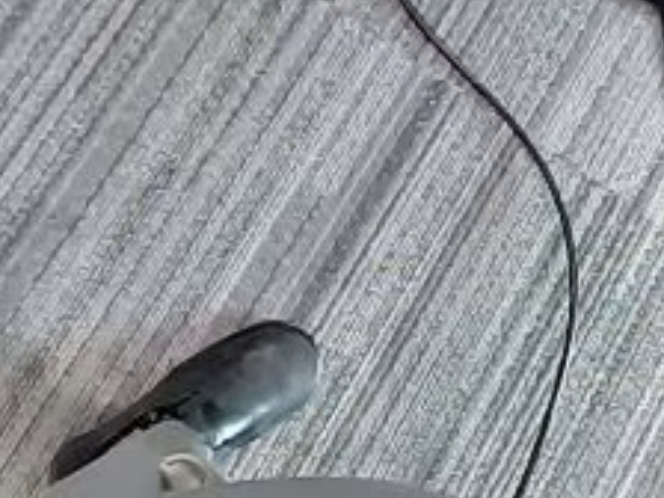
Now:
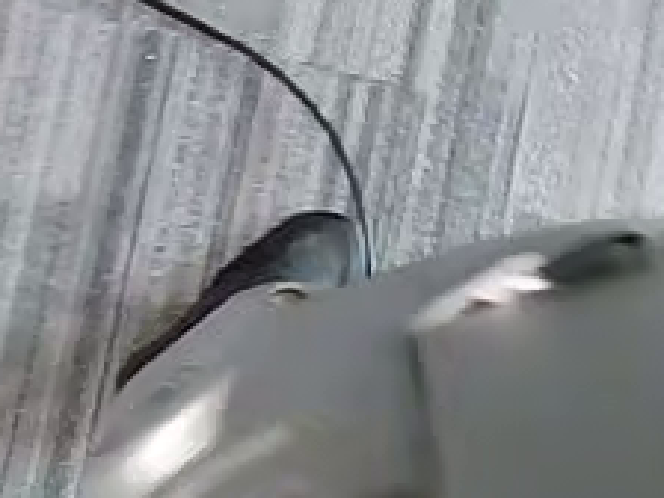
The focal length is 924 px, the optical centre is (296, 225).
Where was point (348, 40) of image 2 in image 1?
[599, 148]
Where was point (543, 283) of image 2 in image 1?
moved
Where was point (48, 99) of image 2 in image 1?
[338, 106]
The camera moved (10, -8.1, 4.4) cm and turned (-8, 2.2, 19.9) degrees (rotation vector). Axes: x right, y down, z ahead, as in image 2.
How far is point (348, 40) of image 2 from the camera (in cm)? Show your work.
Match in image 1: (599, 148)
Lens distortion: small
Without the rotation = (599, 148) rotated by (8, -2.2, -19.9) degrees = (502, -76)
Disparity in x = 502 - 348 = 154 px
Pixels from centre = 502 - 296 = 206 px
Depth = (focal length × move right - pixels from centre × move ahead) / disparity = (924 × 10 - 206 × 4.4) / 154 = (9240 - 906.4) / 154 = 8333.6 / 154 = 54.1 cm
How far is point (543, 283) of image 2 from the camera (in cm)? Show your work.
Match in image 1: it moved, so can't triangulate
Estimated depth ≈ 14.8 cm
